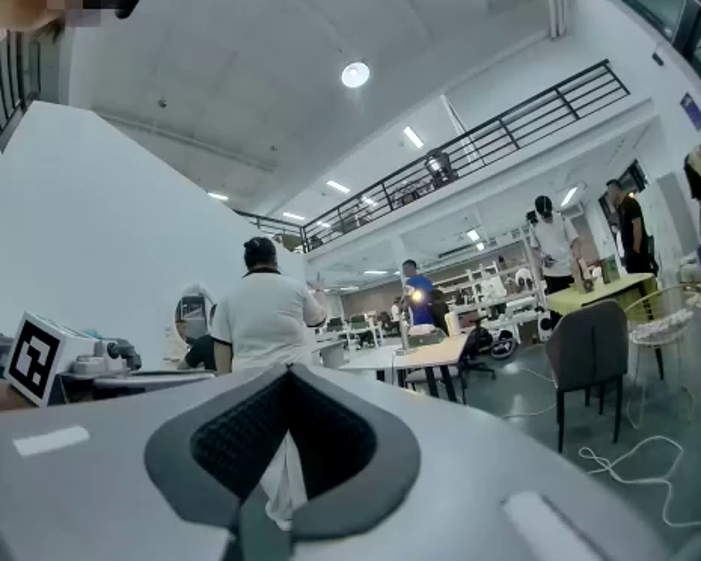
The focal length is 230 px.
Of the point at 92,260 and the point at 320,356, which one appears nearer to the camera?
the point at 92,260

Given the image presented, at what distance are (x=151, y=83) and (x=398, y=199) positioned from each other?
598.4 cm

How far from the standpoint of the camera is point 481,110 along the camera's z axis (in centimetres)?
356.0

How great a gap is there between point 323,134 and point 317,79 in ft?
4.772

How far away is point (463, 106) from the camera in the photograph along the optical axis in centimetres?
375.9

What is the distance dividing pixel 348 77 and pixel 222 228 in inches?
135.23

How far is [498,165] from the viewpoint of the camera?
10.678 ft

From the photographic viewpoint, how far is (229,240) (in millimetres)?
2526

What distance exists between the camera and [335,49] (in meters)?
3.336

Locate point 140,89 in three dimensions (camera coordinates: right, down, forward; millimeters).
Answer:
(-4289, -4151, 2564)

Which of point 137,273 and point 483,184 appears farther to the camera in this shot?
point 483,184

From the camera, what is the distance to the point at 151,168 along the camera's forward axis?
1.730 meters

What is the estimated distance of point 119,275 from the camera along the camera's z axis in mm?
1371

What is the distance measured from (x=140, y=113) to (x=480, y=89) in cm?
750.1

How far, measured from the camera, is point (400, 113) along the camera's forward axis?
432.6 cm

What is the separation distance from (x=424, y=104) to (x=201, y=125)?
535.3 cm

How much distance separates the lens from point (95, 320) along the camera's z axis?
113.0 centimetres

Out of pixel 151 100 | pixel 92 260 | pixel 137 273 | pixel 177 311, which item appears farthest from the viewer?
pixel 151 100

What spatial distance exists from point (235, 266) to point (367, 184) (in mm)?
6546

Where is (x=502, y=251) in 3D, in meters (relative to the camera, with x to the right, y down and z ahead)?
(2.626, -0.444, 3.738)

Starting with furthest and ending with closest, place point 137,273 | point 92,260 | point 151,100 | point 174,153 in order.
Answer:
point 174,153 > point 151,100 > point 137,273 > point 92,260

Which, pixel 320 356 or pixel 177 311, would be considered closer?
pixel 177 311

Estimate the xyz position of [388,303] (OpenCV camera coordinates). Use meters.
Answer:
(1.454, 0.899, 8.976)
